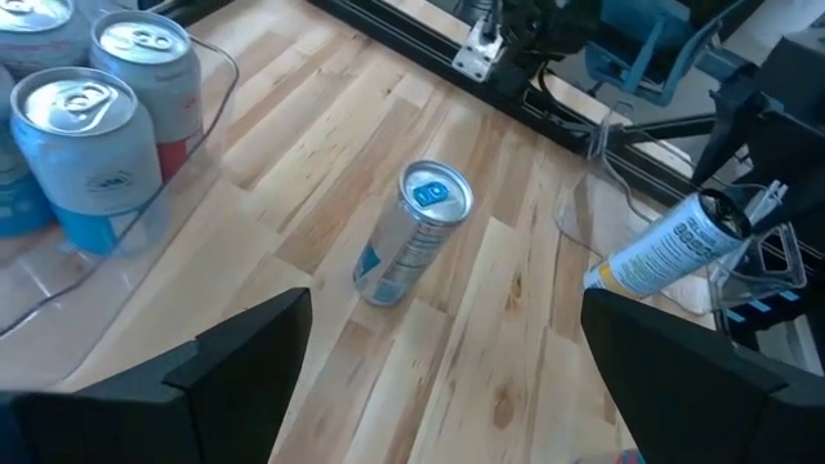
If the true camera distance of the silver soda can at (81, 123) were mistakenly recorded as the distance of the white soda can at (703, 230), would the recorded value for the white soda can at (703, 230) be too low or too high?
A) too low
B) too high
A
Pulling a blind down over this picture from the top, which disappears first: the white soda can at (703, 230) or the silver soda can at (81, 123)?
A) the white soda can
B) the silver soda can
B
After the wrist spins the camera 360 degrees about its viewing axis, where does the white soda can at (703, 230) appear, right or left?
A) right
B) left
A
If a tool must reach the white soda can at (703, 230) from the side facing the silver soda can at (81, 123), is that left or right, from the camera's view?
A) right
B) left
B
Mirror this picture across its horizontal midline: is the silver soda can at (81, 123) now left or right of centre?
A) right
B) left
B
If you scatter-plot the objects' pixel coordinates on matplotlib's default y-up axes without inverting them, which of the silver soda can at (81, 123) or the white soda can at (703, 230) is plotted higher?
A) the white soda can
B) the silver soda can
A
